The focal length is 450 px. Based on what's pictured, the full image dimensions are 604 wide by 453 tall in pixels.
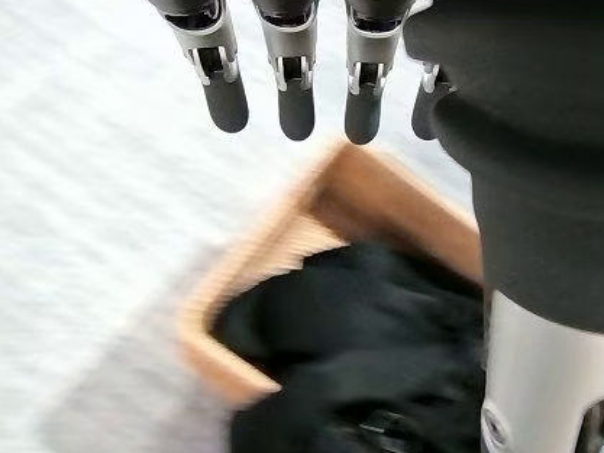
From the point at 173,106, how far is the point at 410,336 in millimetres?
556

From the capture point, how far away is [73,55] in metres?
0.759

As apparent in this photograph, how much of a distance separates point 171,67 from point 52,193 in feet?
0.992

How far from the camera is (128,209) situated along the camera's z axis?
0.664 meters

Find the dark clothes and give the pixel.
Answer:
(368,375)

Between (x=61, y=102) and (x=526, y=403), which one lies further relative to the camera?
(x=61, y=102)

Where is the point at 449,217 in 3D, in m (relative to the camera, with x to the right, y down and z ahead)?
(0.166, -0.011, 0.501)

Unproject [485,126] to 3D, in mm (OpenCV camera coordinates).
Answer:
(25, -14, 61)

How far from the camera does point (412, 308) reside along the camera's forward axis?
17.24 inches

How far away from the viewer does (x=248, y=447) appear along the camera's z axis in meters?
0.415

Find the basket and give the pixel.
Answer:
[357,193]

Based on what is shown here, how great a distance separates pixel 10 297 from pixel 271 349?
1.223 ft

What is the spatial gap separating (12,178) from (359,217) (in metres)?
0.482

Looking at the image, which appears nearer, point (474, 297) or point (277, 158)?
point (474, 297)

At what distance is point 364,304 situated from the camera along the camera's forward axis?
424 millimetres

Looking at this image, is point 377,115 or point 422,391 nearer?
point 377,115

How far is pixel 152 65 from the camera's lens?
2.598 ft

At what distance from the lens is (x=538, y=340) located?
6.8 cm

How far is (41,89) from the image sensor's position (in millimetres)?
718
